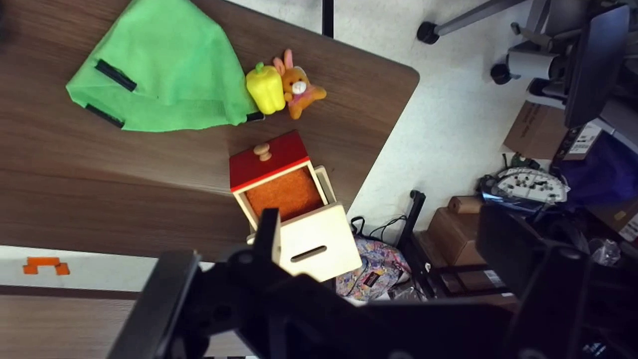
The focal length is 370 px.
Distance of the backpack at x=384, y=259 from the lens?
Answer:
158.0 cm.
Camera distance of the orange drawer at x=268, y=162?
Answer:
50.4 cm.
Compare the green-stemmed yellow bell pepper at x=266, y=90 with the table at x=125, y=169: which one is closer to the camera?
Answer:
The green-stemmed yellow bell pepper.
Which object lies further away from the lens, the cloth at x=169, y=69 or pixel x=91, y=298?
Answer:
Pixel x=91, y=298.
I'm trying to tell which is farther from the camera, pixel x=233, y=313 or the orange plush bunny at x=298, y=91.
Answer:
The orange plush bunny at x=298, y=91.
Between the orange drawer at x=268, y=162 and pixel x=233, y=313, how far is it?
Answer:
39.7 cm.
